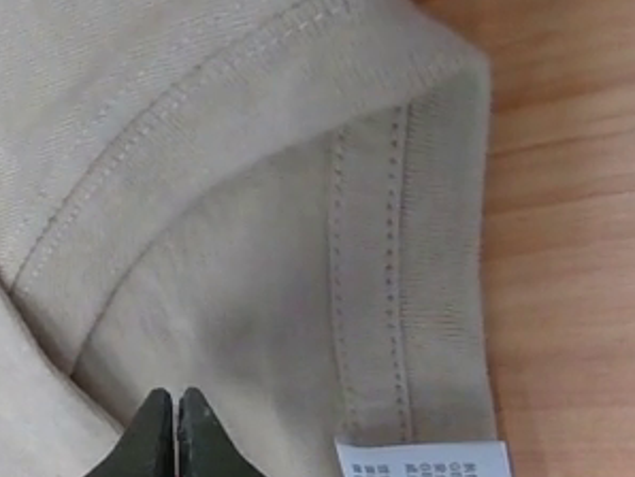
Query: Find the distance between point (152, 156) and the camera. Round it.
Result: Estimated at 14 centimetres.
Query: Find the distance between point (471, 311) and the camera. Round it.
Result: Estimated at 14 centimetres.
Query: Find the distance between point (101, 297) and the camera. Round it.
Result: Estimated at 15 centimetres.
